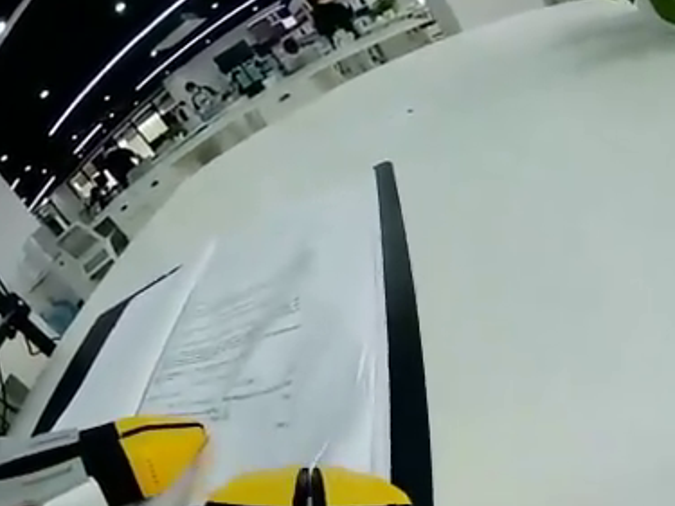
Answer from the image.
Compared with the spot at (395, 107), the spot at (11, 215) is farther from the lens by 110 inches.
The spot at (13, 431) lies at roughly 15 inches from the camera.
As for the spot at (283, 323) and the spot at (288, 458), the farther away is the spot at (283, 323).
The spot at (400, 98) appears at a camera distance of 22 inches.
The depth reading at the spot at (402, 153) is 14 inches.
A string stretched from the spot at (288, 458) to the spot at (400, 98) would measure 21 inches.
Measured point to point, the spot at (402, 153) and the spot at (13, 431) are 26 inches apart.
